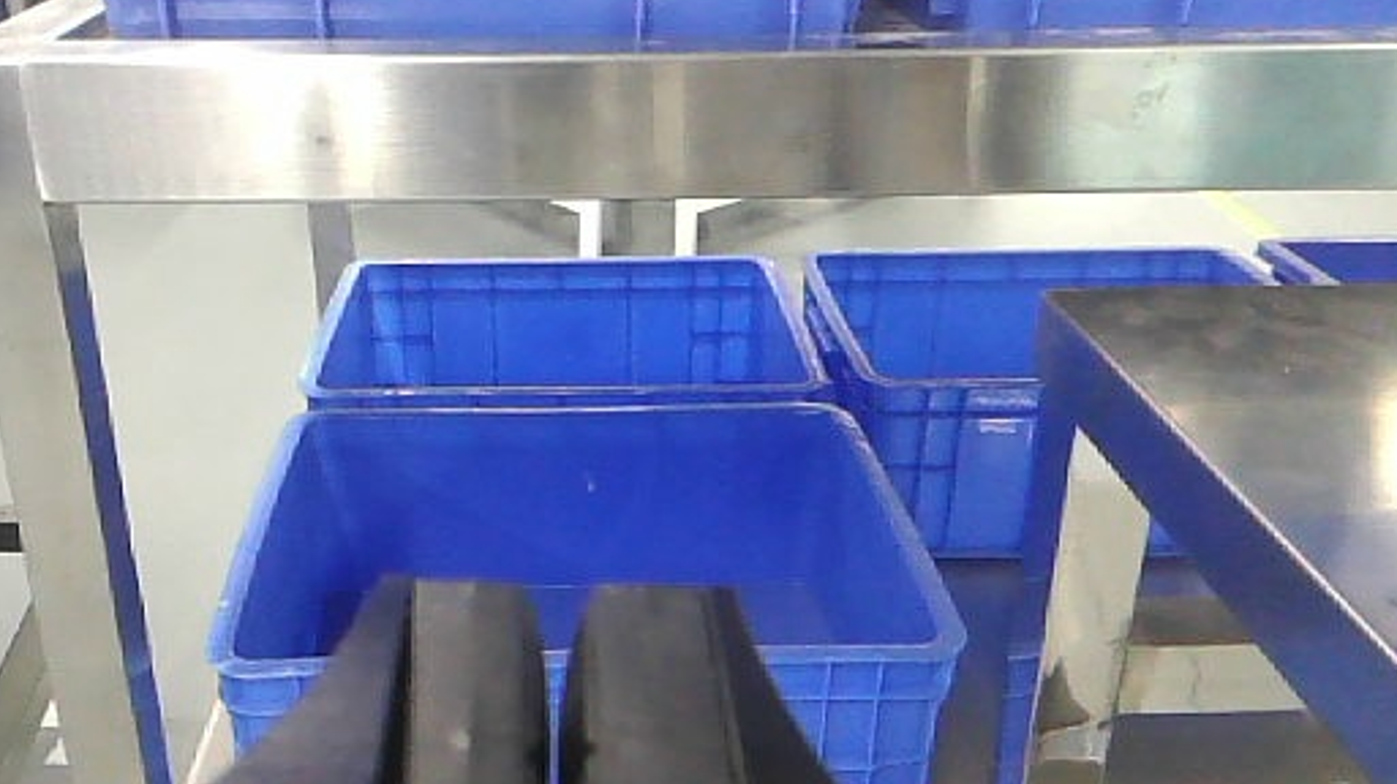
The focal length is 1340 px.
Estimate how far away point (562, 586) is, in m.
1.084
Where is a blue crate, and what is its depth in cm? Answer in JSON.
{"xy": [682, 328], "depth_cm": 137.1}
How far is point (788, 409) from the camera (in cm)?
104.3
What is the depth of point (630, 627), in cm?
10.5
